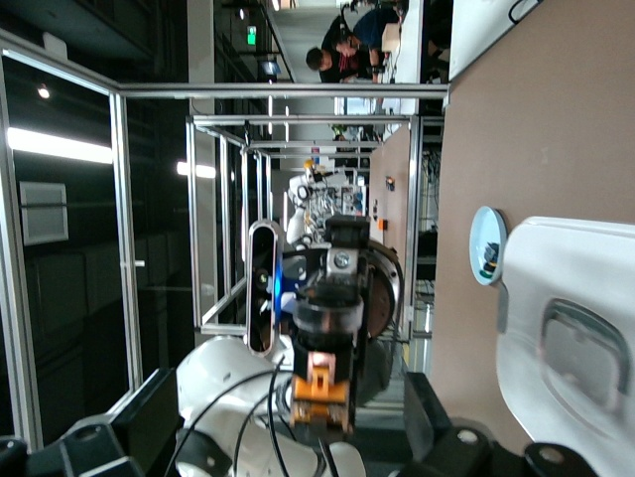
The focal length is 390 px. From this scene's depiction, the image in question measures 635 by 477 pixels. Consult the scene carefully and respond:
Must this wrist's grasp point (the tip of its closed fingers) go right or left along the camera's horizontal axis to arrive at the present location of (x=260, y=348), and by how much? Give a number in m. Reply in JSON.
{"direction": "left", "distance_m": 0.047}

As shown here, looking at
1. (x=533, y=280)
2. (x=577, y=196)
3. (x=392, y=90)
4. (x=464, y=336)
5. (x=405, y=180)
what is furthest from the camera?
(x=405, y=180)

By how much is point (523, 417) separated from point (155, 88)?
4.599ft

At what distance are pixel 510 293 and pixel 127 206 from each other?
4.426ft

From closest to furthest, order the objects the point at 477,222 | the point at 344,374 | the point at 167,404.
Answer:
the point at 167,404, the point at 344,374, the point at 477,222

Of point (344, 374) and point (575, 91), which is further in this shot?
point (575, 91)

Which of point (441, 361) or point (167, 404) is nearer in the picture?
point (167, 404)

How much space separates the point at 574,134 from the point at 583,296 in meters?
0.389

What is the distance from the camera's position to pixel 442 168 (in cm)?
134.1

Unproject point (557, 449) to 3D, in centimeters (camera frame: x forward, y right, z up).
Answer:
(9.5, 6.0, -5.3)

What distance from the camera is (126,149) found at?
1398 mm

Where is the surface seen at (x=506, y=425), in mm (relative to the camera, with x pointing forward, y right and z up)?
(811, 398, -396)

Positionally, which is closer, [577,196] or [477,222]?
[577,196]

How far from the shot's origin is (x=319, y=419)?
0.859 ft

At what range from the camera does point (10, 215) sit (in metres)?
0.886

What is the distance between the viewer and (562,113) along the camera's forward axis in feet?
2.043

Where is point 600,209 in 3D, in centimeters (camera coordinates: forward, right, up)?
(52.7, 38.9, 4.3)

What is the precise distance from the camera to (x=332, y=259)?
309 millimetres

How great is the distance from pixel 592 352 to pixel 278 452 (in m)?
0.378

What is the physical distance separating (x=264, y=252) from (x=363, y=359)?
0.441 feet

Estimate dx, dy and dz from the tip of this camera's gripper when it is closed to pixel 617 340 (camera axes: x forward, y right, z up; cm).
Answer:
(11.3, 22.8, -1.3)

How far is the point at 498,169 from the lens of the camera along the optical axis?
2.861ft

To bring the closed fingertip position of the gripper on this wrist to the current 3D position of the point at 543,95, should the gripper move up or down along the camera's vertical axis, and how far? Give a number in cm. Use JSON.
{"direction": "up", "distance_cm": 31.8}

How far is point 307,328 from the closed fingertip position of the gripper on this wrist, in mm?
101

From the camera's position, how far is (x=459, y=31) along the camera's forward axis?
3.771ft

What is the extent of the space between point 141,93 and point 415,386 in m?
1.469

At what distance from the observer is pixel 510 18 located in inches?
31.95
